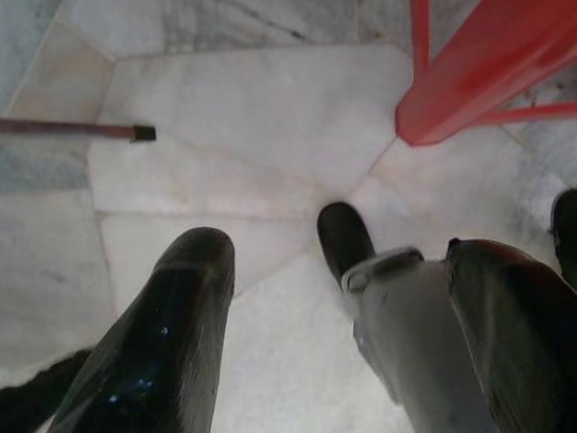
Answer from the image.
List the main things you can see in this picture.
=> Black gripper fingers, grey object, dark shoes, red frame, thin stick, stone floor
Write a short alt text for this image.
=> A downward view past two shiny black gripper fingers shows a pale stone floor with a grey object and a red structure.
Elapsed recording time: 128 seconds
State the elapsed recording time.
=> The elapsed recording time is 128 seconds.
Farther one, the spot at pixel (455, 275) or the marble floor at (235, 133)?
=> the marble floor at (235, 133)
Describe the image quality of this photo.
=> The photo is somewhat soft and grainy, with dull, muted lighting.
